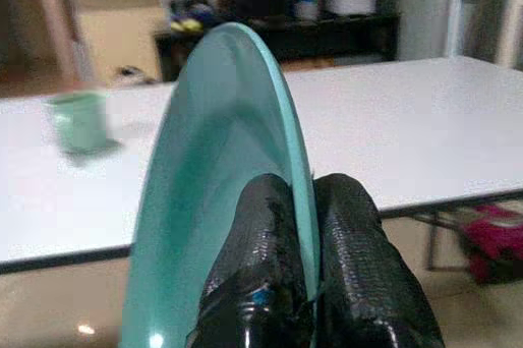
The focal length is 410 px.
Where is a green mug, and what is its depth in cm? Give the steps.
Location: (77, 114)
Opposite edges: (55, 128), (104, 117)
Apparent span = sqrt((104 - 55)^2 + (128 - 117)^2) = 50 px
Physical span ≈ 7.0 cm
Distance from the camera = focal length * physical span / apparent span = 410 * 7.0 / 50 = 57.4 cm
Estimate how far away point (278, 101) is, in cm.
9.3
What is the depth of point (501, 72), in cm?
90.8
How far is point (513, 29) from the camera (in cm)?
126.5
